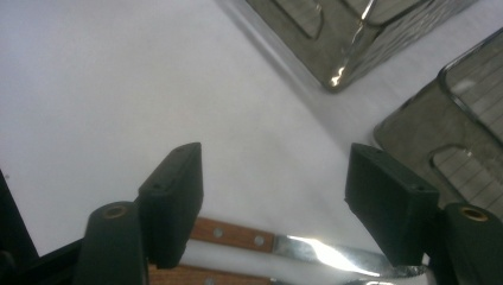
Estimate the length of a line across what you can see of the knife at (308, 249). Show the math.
Physical span ~ 1.5 cm
Endpoints: (306, 261), (311, 238)
Span in the image = sqrt((311 - 306)**2 + (261 - 238)**2) = 24 px
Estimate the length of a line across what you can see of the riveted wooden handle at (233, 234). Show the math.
Physical span ~ 1.2 cm
Endpoints: (231, 245), (235, 225)
Span in the image = sqrt((235 - 231)**2 + (245 - 225)**2) = 20 px
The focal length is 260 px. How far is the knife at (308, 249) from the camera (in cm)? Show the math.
Depth = focal length * physical span / span in the image = 260 * 1.5 / 24 = 16.2 cm
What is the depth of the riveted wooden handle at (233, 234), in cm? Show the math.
Depth = focal length * physical span / span in the image = 260 * 1.2 / 20 = 15.6 cm
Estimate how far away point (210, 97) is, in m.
0.210
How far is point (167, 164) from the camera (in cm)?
8.3
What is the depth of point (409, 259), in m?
0.071
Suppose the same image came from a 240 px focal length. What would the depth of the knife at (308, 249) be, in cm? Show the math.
Depth = focal length * physical span / span in the image = 240 * 1.5 / 24 = 15.0 cm
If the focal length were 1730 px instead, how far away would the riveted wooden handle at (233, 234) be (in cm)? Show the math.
Depth = focal length * physical span / span in the image = 1730 * 1.2 / 20 = 103.8 cm
